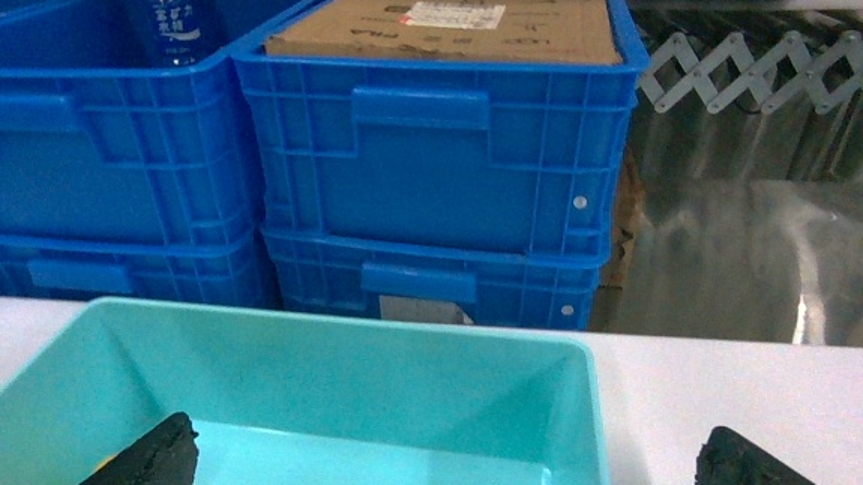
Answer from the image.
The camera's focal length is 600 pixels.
Which way is the blue crate at (481, 156), left or right of the gripper jaws?
Right.

Please estimate how far the blue crate at (481, 156) lies ahead of the gripper tips along its pointing axis.
Roughly 39.4 centimetres.

